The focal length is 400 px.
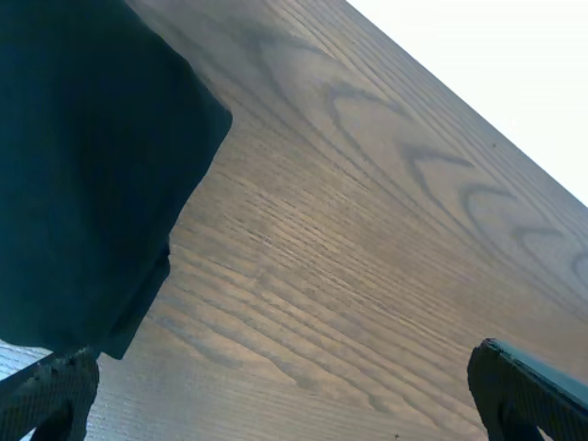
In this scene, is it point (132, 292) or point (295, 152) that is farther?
point (295, 152)

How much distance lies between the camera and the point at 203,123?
10.74 inches

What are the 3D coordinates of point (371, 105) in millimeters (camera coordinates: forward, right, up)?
(398, 77, 114)

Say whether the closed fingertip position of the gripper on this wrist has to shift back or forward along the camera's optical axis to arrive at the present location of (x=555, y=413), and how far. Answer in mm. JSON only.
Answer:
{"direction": "back", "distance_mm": 27}

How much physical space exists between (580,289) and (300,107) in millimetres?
499

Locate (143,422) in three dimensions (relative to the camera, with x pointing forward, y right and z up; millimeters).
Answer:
(276, -106, -142)

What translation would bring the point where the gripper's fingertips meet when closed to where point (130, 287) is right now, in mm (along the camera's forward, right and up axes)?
(147, -97, -7)

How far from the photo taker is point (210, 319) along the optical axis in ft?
1.001

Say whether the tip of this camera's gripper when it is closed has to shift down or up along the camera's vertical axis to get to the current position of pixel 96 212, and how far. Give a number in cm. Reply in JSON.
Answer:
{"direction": "up", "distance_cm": 3.9}

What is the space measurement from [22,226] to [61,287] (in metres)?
0.040

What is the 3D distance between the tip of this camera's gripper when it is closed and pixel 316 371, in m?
0.274

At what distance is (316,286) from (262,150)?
5.03 inches

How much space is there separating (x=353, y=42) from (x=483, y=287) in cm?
31.0

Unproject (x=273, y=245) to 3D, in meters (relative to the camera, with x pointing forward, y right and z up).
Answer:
(0.336, -0.017, -0.021)

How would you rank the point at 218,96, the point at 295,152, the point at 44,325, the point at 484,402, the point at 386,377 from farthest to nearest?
the point at 386,377
the point at 295,152
the point at 218,96
the point at 44,325
the point at 484,402

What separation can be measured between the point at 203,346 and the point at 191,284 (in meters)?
0.048

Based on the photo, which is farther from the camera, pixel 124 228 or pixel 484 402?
pixel 124 228

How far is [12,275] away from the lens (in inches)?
8.42

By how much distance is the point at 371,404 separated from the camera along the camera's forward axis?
0.377m

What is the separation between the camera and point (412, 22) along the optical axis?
38.0 cm

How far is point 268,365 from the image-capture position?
32.7 centimetres

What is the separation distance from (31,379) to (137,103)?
0.686ft

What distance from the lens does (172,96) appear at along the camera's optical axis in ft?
0.843

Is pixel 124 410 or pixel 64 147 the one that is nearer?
pixel 64 147

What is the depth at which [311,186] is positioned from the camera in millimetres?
358

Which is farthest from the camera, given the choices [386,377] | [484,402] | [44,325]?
[386,377]

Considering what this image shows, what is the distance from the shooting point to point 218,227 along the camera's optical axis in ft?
1.026
